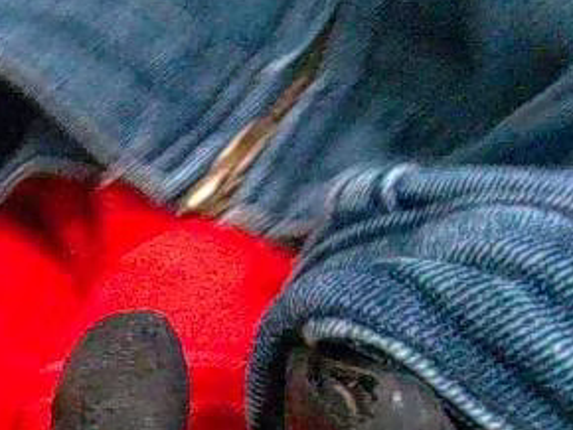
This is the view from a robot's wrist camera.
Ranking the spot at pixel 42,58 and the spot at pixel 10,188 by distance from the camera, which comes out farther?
The spot at pixel 10,188.

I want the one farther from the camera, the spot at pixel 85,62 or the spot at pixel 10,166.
The spot at pixel 10,166.

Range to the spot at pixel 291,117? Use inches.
Roughly 7.0 inches.

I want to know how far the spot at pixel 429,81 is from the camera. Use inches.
Roughly 6.7 inches.

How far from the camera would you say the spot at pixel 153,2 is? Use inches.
Roughly 7.3 inches.

